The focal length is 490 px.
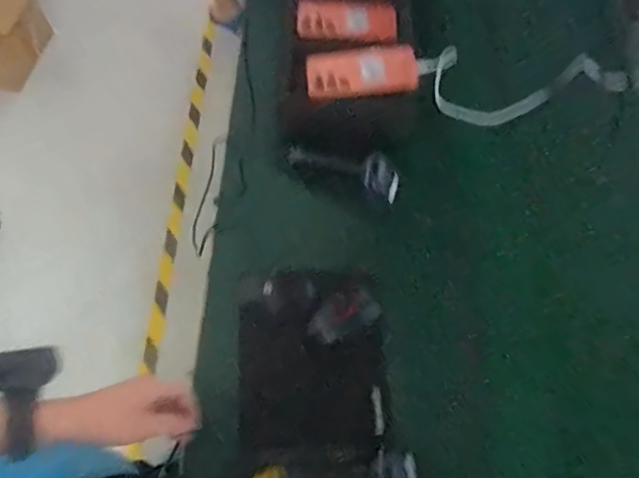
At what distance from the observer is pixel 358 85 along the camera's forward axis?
0.76 meters

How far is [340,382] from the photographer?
0.67 metres

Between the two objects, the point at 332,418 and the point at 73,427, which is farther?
the point at 332,418

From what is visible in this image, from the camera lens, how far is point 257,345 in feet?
2.29

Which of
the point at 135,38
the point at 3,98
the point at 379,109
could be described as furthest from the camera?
the point at 135,38

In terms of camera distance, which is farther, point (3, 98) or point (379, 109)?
point (3, 98)

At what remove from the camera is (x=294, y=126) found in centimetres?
76.7

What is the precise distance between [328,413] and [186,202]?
102.3cm

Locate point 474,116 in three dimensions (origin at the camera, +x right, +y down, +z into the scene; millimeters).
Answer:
(209, -167, 680)

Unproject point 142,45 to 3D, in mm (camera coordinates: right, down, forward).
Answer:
(-670, -734, 1767)

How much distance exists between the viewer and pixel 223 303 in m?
0.73

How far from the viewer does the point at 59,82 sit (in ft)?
5.53

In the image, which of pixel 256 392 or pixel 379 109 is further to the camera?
pixel 379 109

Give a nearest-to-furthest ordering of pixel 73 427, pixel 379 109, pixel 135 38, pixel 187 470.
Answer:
pixel 73 427 < pixel 187 470 < pixel 379 109 < pixel 135 38

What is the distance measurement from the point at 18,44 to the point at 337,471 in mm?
1580

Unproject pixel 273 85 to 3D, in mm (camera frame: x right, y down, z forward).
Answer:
(-74, -249, 775)

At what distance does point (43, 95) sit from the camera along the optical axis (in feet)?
5.49

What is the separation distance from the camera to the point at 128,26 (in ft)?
5.68

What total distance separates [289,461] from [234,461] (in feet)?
0.23

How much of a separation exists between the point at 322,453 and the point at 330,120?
0.47 metres

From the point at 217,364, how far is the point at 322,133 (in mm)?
381

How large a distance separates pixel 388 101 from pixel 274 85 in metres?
0.18

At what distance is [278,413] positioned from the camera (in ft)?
2.14
